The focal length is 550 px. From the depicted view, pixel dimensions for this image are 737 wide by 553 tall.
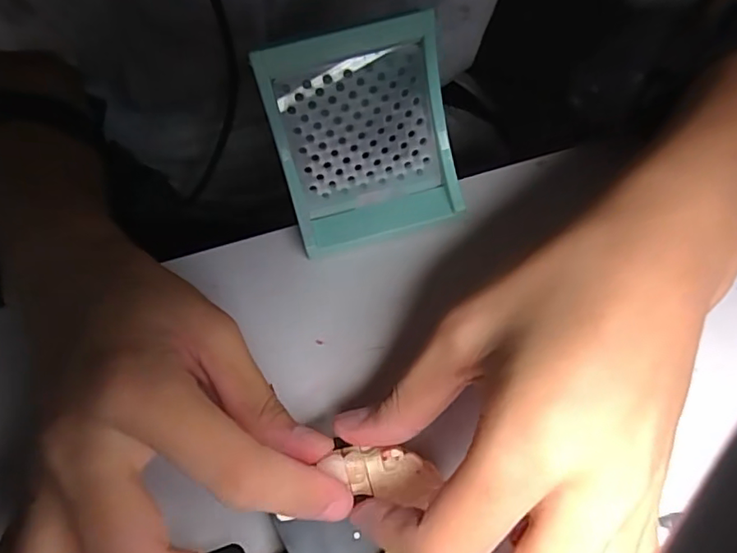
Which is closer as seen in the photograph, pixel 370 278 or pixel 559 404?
pixel 559 404

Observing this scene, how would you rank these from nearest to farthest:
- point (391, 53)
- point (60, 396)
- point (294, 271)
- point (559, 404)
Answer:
point (559, 404) < point (60, 396) < point (391, 53) < point (294, 271)

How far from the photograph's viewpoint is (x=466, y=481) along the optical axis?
0.147 meters

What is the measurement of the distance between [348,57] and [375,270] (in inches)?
3.67

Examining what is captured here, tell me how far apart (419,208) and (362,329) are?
0.210 ft

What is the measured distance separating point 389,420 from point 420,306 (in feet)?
0.222

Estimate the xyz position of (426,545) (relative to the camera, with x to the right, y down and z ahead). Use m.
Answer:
(0.016, 0.075, 0.152)

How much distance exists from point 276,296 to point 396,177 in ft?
0.256

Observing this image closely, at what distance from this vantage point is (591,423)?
14.6 cm

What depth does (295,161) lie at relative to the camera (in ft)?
0.801

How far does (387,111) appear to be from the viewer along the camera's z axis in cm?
24.2

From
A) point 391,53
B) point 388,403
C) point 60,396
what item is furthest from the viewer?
point 391,53

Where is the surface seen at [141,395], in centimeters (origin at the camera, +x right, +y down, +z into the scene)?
(-6.6, 3.5, 16.0)

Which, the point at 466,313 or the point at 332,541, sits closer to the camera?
the point at 466,313

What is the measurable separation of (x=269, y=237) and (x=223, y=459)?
0.124 meters

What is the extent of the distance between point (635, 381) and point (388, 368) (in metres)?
0.111

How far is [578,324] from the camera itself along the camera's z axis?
15.5cm

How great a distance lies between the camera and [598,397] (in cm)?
14.9

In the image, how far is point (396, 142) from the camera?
0.816 feet

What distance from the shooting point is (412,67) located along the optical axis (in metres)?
0.235

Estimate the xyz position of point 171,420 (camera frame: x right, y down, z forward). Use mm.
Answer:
(-58, 42, 160)

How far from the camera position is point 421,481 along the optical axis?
19.8 centimetres

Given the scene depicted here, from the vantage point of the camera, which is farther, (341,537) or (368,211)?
(368,211)
